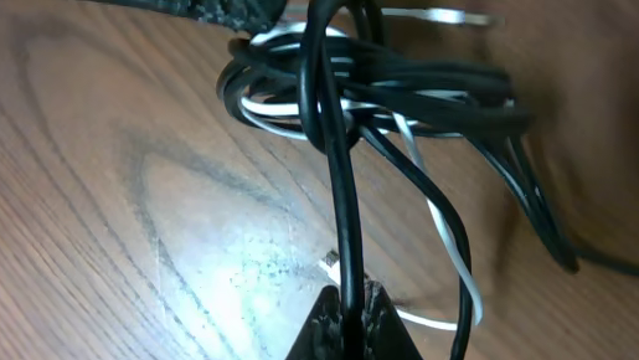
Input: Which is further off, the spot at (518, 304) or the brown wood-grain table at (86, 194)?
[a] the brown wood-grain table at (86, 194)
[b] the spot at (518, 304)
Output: a
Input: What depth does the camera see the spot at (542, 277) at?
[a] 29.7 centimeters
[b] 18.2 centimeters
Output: b
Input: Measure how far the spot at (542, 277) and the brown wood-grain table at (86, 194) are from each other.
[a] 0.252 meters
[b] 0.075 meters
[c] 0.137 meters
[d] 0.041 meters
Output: a
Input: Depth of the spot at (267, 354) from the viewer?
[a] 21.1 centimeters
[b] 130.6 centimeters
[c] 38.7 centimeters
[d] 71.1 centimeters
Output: a
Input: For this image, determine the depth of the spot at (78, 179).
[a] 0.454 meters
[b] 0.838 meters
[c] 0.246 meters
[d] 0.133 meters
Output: c
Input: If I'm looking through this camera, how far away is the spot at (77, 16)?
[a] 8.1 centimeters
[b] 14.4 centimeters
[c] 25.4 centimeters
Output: c
